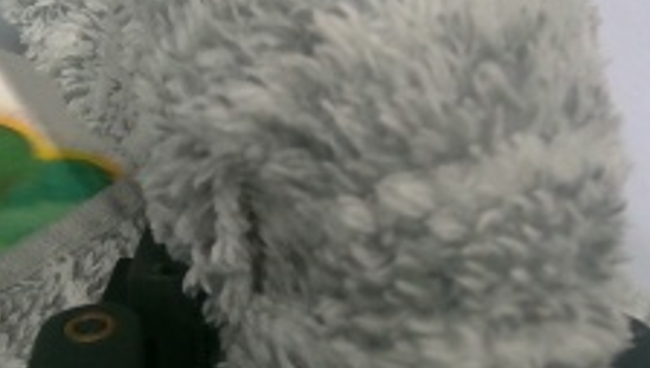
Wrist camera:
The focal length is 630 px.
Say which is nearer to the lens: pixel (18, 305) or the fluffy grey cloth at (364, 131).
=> The nearer one is the fluffy grey cloth at (364, 131).
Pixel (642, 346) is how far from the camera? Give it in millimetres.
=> Estimated at 75 mm.
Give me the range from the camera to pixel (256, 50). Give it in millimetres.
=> Around 69 mm.
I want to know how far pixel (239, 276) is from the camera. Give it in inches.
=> That's 2.9 in.
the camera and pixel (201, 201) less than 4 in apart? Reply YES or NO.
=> YES
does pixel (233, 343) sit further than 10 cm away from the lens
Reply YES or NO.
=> NO
